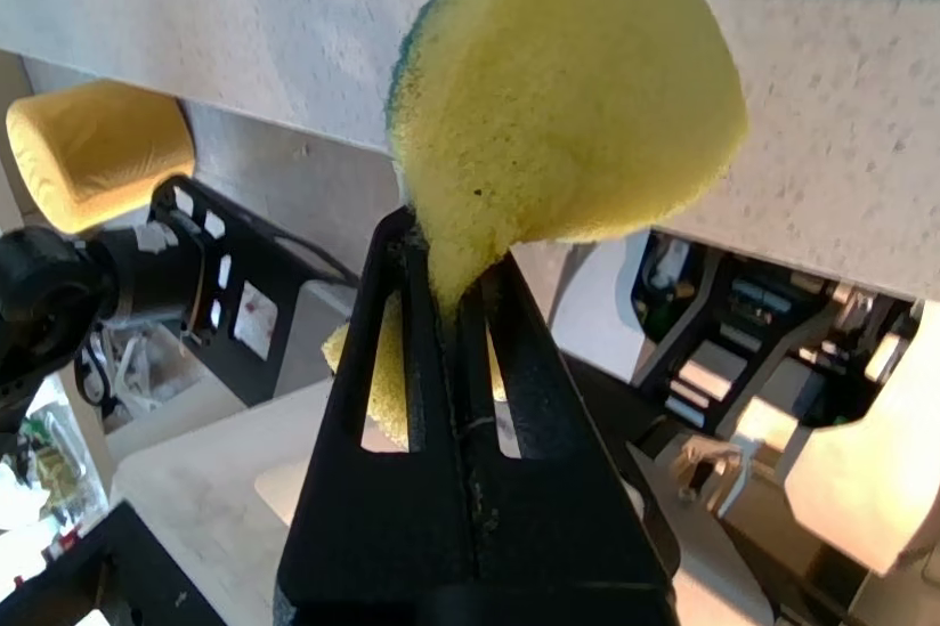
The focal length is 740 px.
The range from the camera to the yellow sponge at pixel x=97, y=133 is two hundred twenty-three centimetres.
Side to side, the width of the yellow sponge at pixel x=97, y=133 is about fifty-two centimetres.
